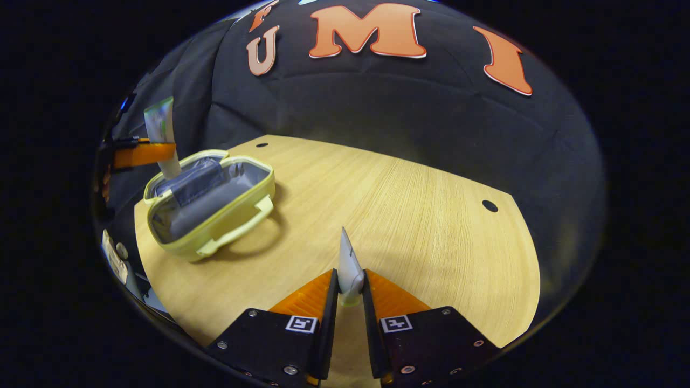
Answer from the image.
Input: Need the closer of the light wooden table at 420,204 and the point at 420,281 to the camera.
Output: I'd say the point at 420,281.
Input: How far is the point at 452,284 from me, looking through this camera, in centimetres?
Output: The point at 452,284 sits about 19.9 centimetres away.
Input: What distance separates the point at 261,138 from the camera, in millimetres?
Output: It's about 720 millimetres away.
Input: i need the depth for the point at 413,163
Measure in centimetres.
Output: Approximately 51.9 centimetres.
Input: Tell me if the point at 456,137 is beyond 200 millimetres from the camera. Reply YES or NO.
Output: YES
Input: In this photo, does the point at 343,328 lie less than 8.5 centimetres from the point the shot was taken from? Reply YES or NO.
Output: NO
